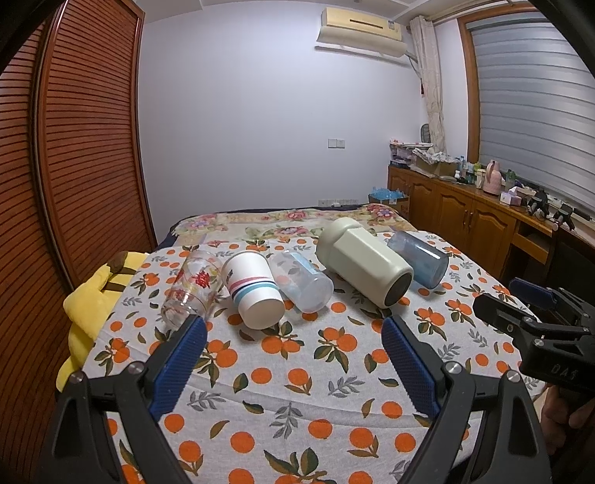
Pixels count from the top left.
Give me the depth of the surface at (227, 236). Measure in centimetres. roughly 115.3 cm
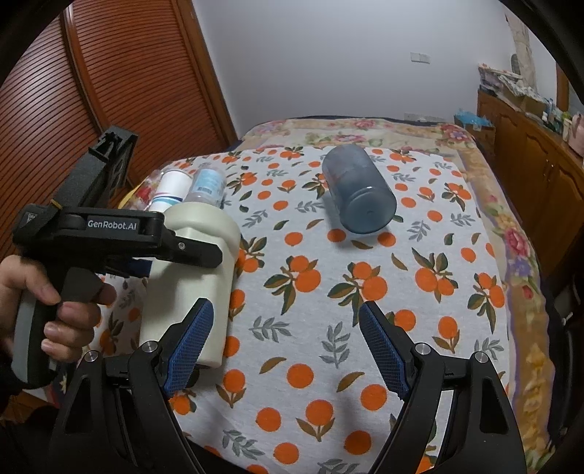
Give me the depth of the surface at (259, 99). Measure in centimetres. roughly 196.6 cm
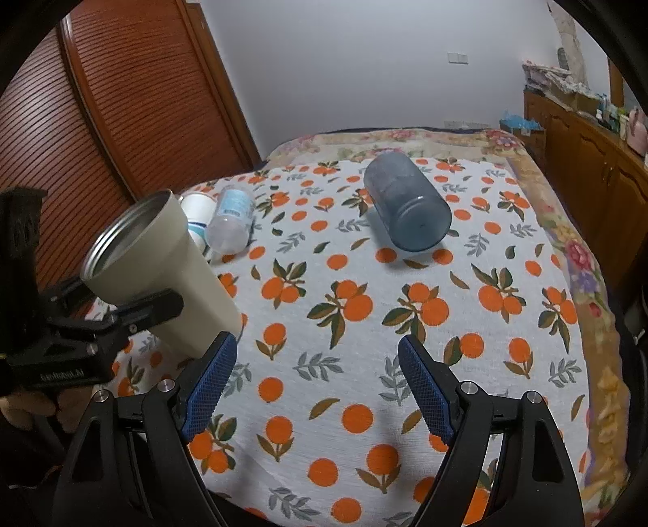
Give me the depth of the surface at (188, 107). Measure in centimetres. roughly 88.2 cm
